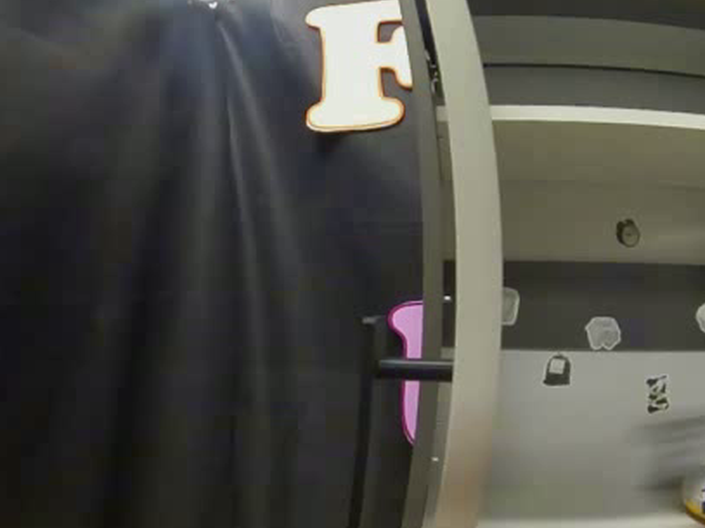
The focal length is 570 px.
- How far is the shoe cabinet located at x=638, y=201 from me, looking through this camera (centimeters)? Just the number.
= 65
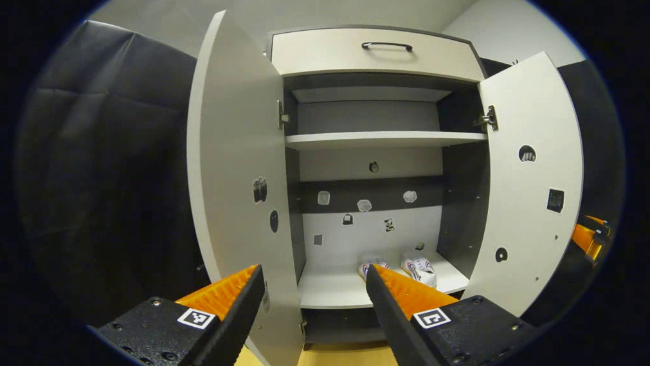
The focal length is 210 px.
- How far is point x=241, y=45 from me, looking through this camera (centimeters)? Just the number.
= 18
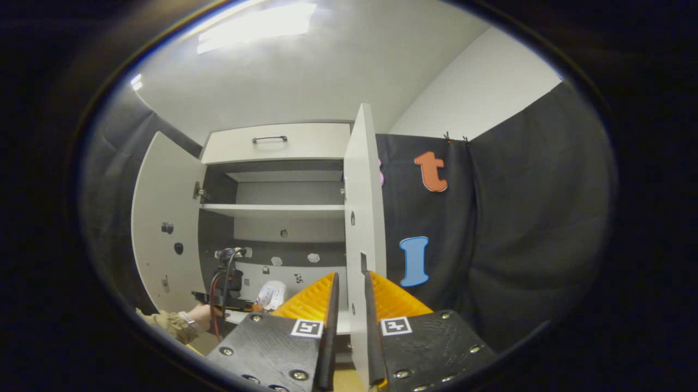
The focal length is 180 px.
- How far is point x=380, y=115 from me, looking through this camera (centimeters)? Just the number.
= 231
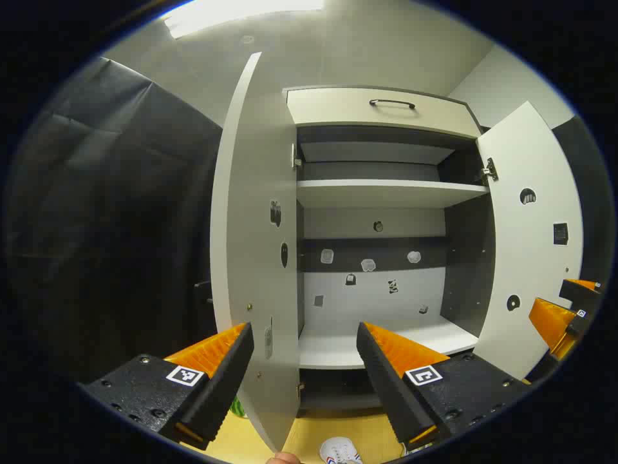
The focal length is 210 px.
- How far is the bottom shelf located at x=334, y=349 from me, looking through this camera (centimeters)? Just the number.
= 46
